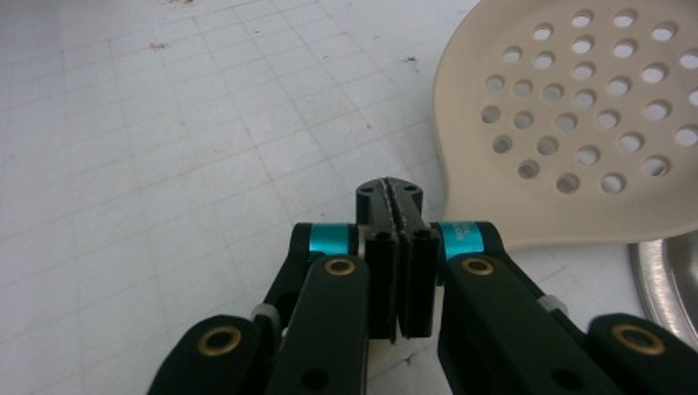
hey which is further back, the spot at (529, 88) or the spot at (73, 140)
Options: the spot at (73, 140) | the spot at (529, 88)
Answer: the spot at (73, 140)
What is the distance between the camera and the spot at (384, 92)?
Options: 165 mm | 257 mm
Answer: 165 mm
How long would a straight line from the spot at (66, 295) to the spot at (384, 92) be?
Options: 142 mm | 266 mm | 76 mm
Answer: 142 mm
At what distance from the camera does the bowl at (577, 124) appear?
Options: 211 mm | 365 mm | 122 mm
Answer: 122 mm
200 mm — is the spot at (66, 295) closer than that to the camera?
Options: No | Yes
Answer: Yes
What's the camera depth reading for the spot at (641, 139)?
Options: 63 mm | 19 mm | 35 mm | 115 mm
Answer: 115 mm
